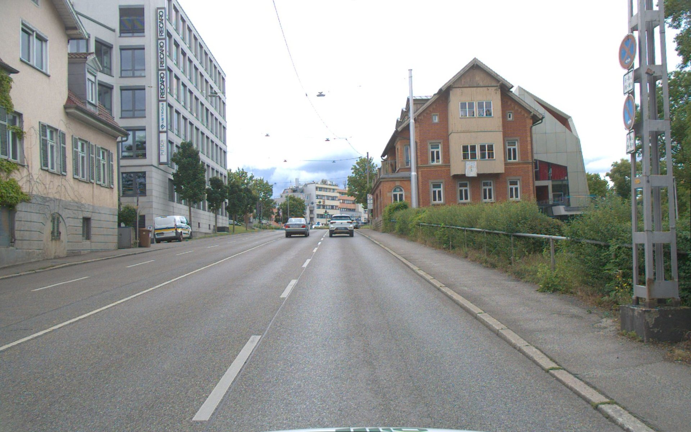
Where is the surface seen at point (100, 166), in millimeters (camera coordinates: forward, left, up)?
(28984, 12480, 2162)

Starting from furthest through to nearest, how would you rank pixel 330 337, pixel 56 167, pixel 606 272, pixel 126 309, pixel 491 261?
pixel 56 167
pixel 491 261
pixel 126 309
pixel 606 272
pixel 330 337

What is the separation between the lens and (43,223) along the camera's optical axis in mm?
22839

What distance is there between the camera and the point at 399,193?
5074 centimetres

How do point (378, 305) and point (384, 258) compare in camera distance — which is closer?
point (378, 305)

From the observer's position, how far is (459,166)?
49460 mm

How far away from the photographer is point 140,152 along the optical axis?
50461mm

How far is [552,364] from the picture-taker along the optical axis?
5.95 meters

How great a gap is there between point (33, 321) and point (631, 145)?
68631 millimetres

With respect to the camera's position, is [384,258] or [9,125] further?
[9,125]

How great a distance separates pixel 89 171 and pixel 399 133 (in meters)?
29.8

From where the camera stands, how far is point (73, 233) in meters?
25.5

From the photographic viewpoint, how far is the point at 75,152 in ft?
84.9

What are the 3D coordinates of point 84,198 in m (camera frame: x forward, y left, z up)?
(26.63, 12.21, 0.59)

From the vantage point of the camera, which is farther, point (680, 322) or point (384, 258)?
point (384, 258)

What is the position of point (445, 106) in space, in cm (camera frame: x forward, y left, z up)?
(5109, -829, 891)

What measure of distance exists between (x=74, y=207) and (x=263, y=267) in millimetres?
12993

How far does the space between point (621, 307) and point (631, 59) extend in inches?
136

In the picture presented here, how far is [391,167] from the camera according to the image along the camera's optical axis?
58580mm

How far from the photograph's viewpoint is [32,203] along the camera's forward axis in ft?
72.6

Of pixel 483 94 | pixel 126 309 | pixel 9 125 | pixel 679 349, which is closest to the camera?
pixel 679 349

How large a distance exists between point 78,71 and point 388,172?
1540 inches

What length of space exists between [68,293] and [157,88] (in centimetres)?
4301
